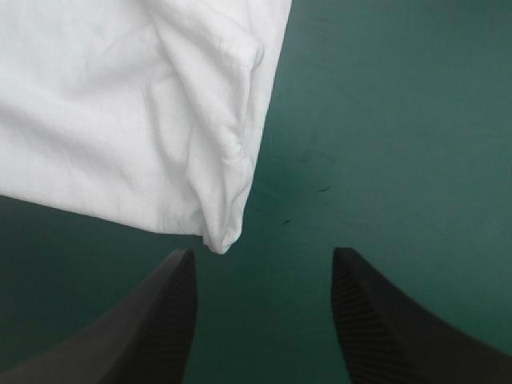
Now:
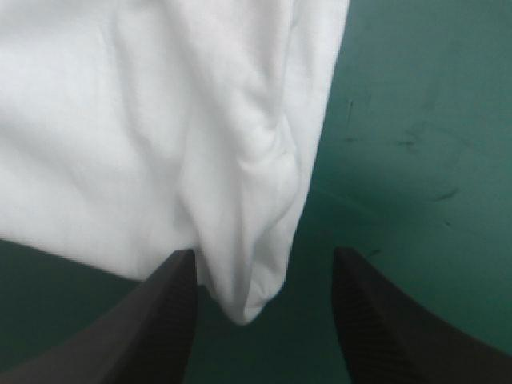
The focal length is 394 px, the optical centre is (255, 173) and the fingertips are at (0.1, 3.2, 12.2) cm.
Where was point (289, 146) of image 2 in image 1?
[247, 153]
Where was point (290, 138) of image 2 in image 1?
[247, 149]
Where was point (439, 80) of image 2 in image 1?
[318, 126]
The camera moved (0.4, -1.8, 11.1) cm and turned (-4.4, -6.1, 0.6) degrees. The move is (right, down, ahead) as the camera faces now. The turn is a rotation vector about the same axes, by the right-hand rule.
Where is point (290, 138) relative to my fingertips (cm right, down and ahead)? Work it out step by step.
In image 1: (247, 149)
Lens distortion: too large to triangulate
Depth by eye ≈ 13.6 cm
Right of the camera = (x - centre x) · depth / focal length = (290 - 255) · 13.6 / 394 = 1.2 cm
Down from the camera = (y - centre y) · depth / focal length = (138 - 173) · 13.6 / 394 = -1.2 cm
Offset = (right, down, depth) - fingertips = (1.2, -1.2, 13.6) - (0.1, 3.2, 12.2) = (1.1, -4.4, 1.4) cm
Between the fingers? no
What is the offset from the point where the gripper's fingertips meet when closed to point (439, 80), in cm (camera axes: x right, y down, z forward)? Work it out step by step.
In image 1: (318, 126)
Lens distortion: small
Corrected for the turn = (318, 126) rotated by (4.4, 6.1, -0.6) degrees = (362, 93)
Parallax in x = 362 - 439 = -77 px
Pixels from centre = 362 - 255 = 107 px
Depth = (focal length · move right - pixels from centre · move ahead) / parallax = (394 · 0.4 - 107 · 11.1) / (-77) = (157.6 - 1187.7) / (-77) = -1030.1 / (-77) = 13.4 cm
Right of the camera = (x - centre x) · depth / focal length = (439 - 255) · 13.4 / 394 = 6.3 cm
Down from the camera = (y - centre y) · depth / focal length = (80 - 173) · 13.4 / 394 = -3.2 cm
Offset = (right, down, depth) - fingertips = (6.3, -3.2, 13.4) - (0.1, 3.2, 12.2) = (6.2, -6.4, 1.2) cm
Between the fingers? no
